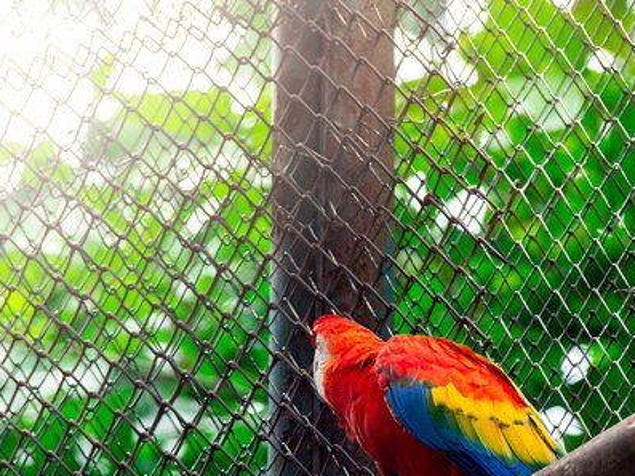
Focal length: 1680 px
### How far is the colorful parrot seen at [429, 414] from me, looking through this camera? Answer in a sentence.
The estimated depth of the colorful parrot seen at [429, 414] from the camera is 247.1 centimeters.

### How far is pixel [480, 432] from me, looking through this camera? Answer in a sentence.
The estimated depth of pixel [480, 432] from the camera is 245.9 centimeters.

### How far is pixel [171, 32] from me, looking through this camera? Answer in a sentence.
The estimated depth of pixel [171, 32] from the camera is 234.3 centimeters.

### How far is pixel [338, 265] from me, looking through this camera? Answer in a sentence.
The estimated depth of pixel [338, 265] from the camera is 247.4 centimeters.

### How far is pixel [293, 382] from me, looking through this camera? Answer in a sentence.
The estimated depth of pixel [293, 382] from the camera is 255.8 centimeters.

